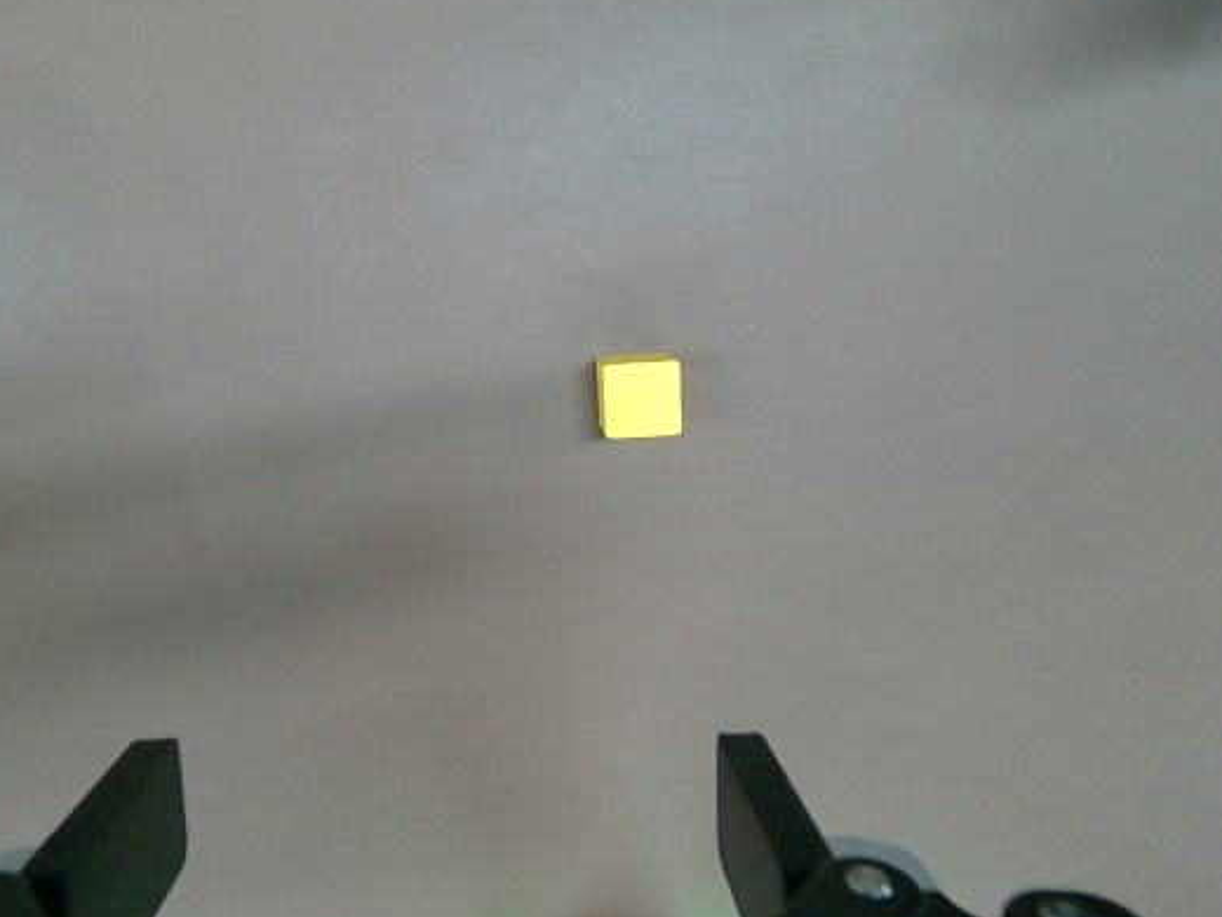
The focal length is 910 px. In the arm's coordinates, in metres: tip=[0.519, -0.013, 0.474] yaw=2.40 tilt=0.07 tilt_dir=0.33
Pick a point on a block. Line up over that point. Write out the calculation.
Block: at (638, 396)
Spot straight below the gripper: (511, 386)
Error right in the image ≈ 0.082 m
Error up in the image ≈ -0.001 m
Image right, in the arm's axes = (cos(yaw), sin(yaw)) = (cos(2.40), sin(2.40)) = (-0.737, 0.675)
Image up, in the arm's axes = (-sin(yaw), cos(yaw)) = (-0.675, -0.737)
Move = error right * image right + error up * image up = 0.082 * (-0.737, 0.675) + (-0.001) * (-0.675, -0.737) = (-0.060, 0.056) m
Target = tip + move = (0.519, -0.013) + (-0.060, 0.056) = (0.459, 0.043) m
Length of the move = sqrt((-0.060)^2 + 0.056^2) = 0.082 m
Already lined up (within 0.02 m)? 0.082 >= 0.02, so no
